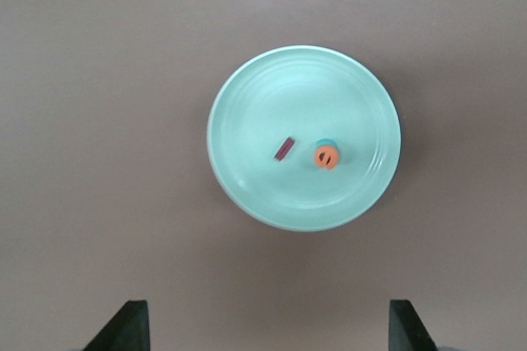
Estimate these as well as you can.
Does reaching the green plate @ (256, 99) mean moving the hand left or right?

left

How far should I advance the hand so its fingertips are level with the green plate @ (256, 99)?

about 269 millimetres

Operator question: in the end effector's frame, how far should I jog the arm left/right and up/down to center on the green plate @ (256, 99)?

left 31 millimetres / up 97 millimetres

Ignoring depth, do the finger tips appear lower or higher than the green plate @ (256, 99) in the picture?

lower

